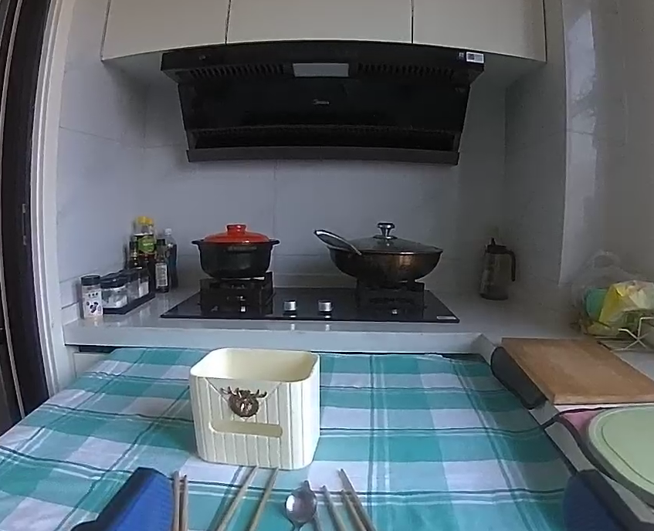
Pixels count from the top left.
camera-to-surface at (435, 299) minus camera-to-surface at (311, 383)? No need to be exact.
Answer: It's 822mm farther away.
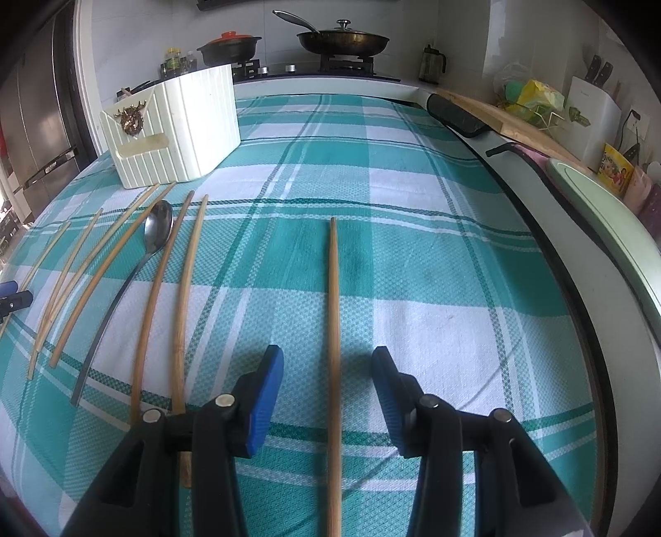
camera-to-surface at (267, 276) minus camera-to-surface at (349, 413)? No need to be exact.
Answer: It's 49mm farther away.
